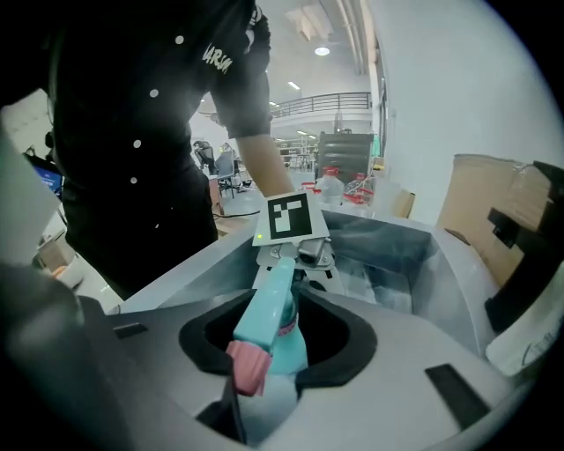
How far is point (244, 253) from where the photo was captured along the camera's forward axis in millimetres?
215

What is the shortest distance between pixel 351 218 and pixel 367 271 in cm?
13.9

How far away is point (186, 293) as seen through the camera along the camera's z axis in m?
0.15

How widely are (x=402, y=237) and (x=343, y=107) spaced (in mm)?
5282

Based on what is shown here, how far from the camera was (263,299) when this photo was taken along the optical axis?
0.248 ft

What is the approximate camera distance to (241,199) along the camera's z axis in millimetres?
2359

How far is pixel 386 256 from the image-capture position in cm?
26.7

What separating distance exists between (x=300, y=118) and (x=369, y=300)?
5.71 meters

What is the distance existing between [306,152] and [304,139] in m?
0.58

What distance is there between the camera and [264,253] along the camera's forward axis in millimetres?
187

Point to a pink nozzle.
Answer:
(247,365)

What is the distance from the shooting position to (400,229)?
0.23 meters

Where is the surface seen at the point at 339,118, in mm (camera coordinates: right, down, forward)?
(1887, -3372, 3391)

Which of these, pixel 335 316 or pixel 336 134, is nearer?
pixel 335 316

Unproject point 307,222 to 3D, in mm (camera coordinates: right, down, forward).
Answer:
(31, -2, 147)

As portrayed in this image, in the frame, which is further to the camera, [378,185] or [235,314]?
[378,185]

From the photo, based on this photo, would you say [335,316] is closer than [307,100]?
Yes

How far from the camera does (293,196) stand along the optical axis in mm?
159
